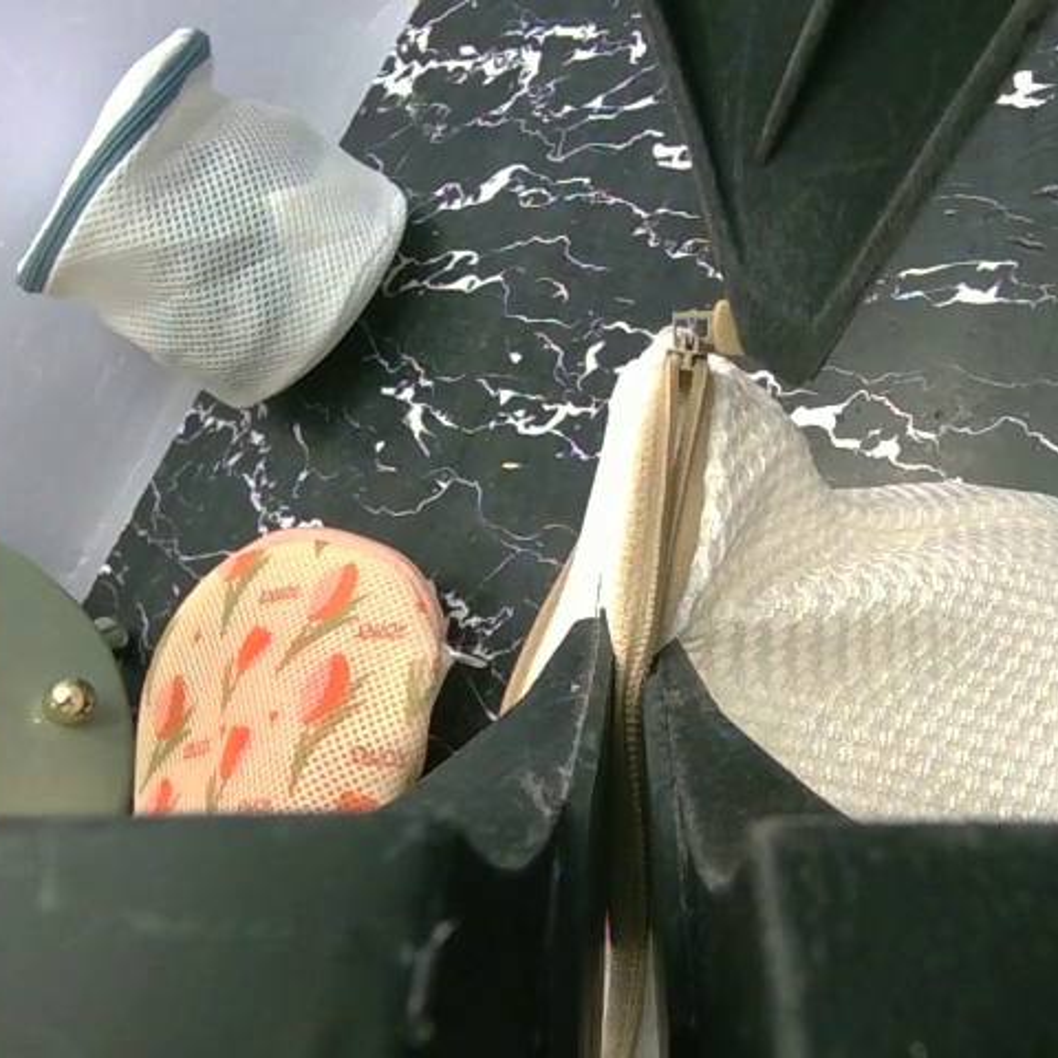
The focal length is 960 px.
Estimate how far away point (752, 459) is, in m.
0.16
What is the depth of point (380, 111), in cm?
61.2
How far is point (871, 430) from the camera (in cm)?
34.8
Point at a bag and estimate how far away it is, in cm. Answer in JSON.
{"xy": [221, 230], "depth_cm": 44.2}
